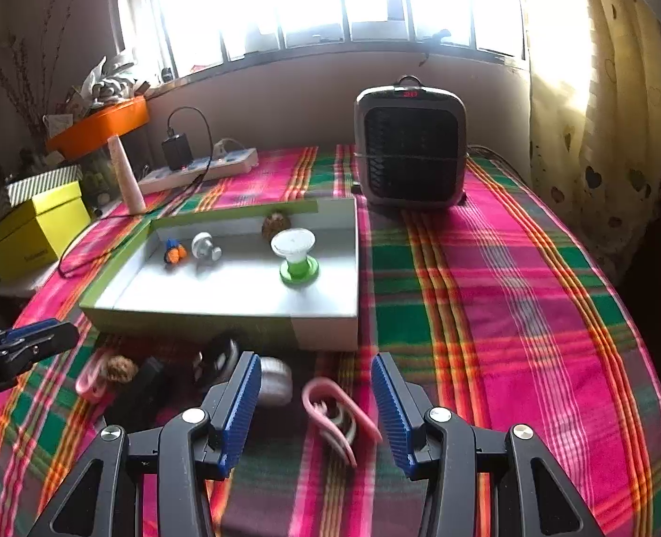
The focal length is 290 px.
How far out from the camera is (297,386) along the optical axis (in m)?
0.164

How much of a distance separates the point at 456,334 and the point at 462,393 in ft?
0.145

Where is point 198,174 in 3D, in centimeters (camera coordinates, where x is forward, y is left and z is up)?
(46.6, 23.5, 17.3)

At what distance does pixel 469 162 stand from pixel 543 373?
40.0 centimetres

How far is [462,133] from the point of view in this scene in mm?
245

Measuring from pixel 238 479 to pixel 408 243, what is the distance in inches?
9.12

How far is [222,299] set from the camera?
0.748 feet

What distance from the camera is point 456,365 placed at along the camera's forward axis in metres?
0.163

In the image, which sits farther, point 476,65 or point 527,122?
point 527,122

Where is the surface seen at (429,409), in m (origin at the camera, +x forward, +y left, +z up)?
(0.078, -0.031, -0.042)

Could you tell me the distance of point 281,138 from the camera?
0.604 metres

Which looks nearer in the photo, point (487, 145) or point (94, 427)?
point (94, 427)

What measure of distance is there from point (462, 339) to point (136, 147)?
774 millimetres

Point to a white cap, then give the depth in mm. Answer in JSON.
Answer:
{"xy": [276, 380], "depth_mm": 145}

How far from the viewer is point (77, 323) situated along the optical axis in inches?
8.73

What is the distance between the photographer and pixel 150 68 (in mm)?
489

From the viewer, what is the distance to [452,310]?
0.198 meters

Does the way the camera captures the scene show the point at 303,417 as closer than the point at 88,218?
Yes
